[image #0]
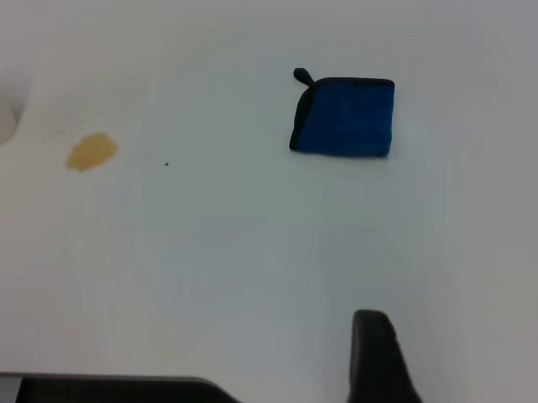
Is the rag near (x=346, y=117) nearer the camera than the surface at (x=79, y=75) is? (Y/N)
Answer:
Y
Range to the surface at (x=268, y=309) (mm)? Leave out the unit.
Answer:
496
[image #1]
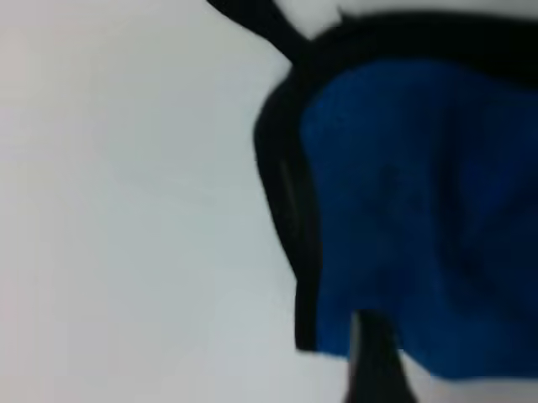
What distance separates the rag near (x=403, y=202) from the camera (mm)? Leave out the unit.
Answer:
167
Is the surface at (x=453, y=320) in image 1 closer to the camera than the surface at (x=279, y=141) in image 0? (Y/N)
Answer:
Y
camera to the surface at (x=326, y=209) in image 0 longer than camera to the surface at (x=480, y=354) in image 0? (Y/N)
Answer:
Y
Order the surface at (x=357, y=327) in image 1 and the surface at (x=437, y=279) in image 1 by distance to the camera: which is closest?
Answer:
surface at (x=357, y=327) in image 1
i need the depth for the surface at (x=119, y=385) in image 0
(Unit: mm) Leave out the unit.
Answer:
468
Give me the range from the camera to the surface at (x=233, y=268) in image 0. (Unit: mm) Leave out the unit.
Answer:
522
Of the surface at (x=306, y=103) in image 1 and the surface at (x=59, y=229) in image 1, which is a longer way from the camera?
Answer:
surface at (x=59, y=229) in image 1
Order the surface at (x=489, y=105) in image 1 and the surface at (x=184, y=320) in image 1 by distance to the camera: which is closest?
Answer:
surface at (x=489, y=105) in image 1
